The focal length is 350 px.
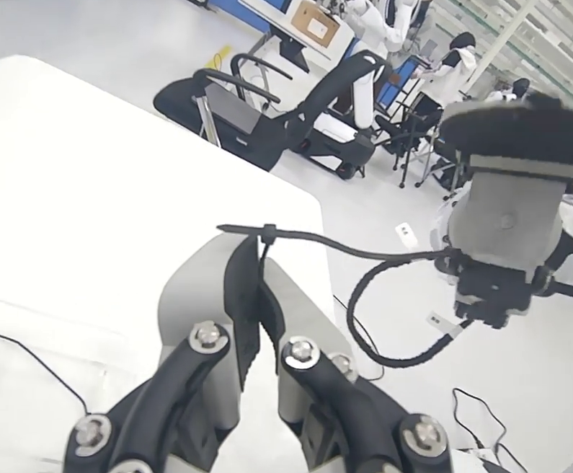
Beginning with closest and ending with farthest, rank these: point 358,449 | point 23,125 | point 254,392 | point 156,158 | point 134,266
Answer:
1. point 358,449
2. point 254,392
3. point 134,266
4. point 23,125
5. point 156,158

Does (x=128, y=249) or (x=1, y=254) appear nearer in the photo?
(x=1, y=254)

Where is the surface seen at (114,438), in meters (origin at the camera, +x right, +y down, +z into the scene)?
(-0.034, 0.040, 0.062)

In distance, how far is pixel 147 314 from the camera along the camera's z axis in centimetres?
31.1

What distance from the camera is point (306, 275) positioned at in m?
0.48

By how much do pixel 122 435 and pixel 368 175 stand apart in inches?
131.08

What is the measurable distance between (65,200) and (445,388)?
5.737 feet

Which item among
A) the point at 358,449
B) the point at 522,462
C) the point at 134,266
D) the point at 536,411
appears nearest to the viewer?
the point at 358,449

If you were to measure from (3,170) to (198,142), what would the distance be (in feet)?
1.15

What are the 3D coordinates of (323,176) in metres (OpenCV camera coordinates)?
(0.285, -0.467, 2.766)

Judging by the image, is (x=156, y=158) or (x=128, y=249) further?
(x=156, y=158)

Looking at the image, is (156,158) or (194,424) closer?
(194,424)

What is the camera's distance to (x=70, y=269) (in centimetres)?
30.8

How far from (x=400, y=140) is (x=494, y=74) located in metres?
2.62

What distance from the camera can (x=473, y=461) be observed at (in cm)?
76.4

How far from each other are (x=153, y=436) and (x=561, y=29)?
6375 mm

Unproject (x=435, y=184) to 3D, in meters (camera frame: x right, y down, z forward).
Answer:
(1.590, -0.547, 3.874)

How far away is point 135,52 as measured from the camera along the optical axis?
9.075ft

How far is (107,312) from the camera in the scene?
292mm

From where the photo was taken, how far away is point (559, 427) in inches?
68.65

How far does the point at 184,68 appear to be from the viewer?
2.98m

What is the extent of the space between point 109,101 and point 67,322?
487 mm

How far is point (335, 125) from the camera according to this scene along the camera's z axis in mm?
2475
